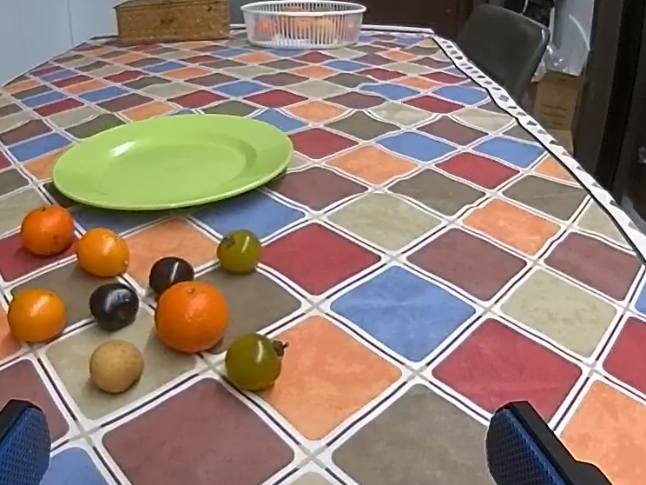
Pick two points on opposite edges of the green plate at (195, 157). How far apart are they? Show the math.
True size: about 21.6 cm
Opposite edges: (52, 177), (291, 147)
Size in the image = sqrt((291 - 52)^2 + (177 - 147)^2) = 241 px
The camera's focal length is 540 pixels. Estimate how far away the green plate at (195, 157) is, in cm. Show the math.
Depth = focal length * true size / size in the image = 540 * 21.6 / 241 = 48.4 cm
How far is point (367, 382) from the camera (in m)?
0.261
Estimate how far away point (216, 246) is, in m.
0.376
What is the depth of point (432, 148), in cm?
53.4
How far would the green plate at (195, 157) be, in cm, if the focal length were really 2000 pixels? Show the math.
Depth = focal length * true size / size in the image = 2000 * 21.6 / 241 = 179.3 cm
